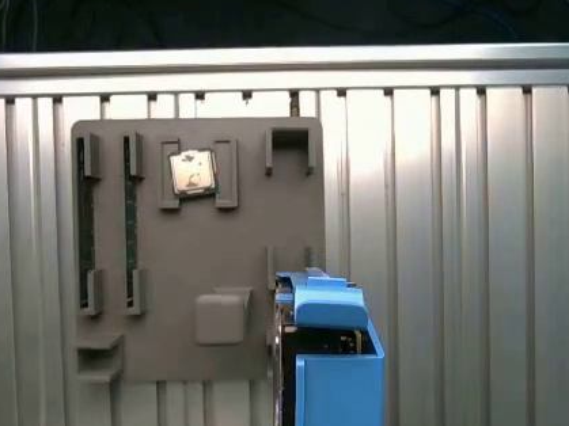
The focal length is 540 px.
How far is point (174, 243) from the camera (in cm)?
44.4
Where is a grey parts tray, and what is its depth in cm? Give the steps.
Pixel: (197, 208)
Endpoints: (197, 120), (202, 379)
Size in pixels = sqrt((202 - 197)^2 + (379 - 120)^2) = 259 px
True size ≈ 21.5 cm
Depth = focal length * true size / size in pixels = 540 * 21.5 / 259 = 44.8 cm
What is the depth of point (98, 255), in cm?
44.2
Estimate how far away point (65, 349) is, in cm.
45.4
